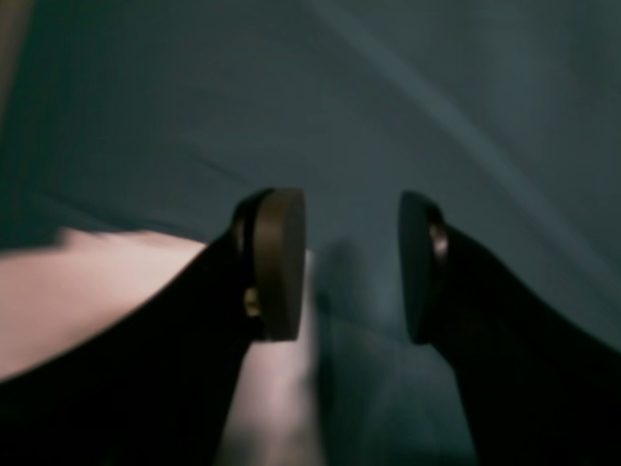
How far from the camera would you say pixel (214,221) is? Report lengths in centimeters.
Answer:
22.8 centimeters
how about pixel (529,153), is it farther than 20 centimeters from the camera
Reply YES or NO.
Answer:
NO
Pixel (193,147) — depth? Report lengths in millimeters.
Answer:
249 millimeters
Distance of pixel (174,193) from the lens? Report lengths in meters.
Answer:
0.258 meters
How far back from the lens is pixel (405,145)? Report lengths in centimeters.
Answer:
15.6 centimeters
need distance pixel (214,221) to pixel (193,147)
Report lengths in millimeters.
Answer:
58 millimeters
